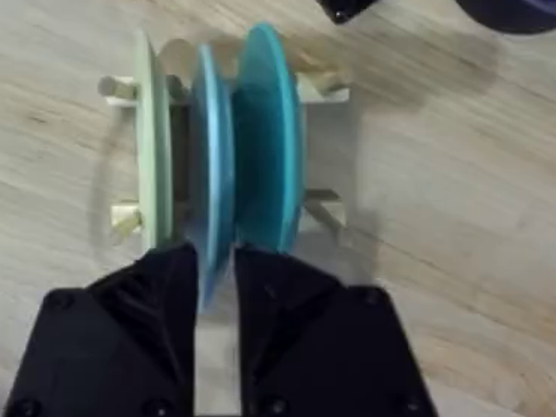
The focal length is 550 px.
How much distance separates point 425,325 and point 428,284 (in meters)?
0.02

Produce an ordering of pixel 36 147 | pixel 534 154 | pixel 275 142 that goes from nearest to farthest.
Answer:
pixel 275 142 → pixel 36 147 → pixel 534 154

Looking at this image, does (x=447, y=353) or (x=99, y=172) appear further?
(x=447, y=353)

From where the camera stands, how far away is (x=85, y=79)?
291 millimetres

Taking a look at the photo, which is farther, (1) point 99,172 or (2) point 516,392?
(2) point 516,392

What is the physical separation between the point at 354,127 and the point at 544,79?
0.10 meters

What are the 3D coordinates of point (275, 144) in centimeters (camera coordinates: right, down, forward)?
(-0.1, -2.4, 20.2)

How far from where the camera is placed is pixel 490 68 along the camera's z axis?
12.15 inches

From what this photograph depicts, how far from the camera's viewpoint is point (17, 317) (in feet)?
1.00

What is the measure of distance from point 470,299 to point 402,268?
43 mm

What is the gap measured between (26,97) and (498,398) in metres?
0.32

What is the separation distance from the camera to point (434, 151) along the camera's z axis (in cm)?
31.2

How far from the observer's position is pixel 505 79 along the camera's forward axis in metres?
0.31

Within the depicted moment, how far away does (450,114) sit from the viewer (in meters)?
0.31

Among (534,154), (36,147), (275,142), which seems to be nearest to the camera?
(275,142)

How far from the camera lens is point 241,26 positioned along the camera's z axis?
11.59 inches

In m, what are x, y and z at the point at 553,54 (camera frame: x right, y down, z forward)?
(0.144, -0.082, 0.310)

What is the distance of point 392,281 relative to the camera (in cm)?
32.1

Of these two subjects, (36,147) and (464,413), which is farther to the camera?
(464,413)

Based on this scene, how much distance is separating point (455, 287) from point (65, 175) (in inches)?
9.05

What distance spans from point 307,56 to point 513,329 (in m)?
0.20

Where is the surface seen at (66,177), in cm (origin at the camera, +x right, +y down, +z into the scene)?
(-11.9, -1.8, 29.7)

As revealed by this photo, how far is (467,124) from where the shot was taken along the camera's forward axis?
31.2 centimetres
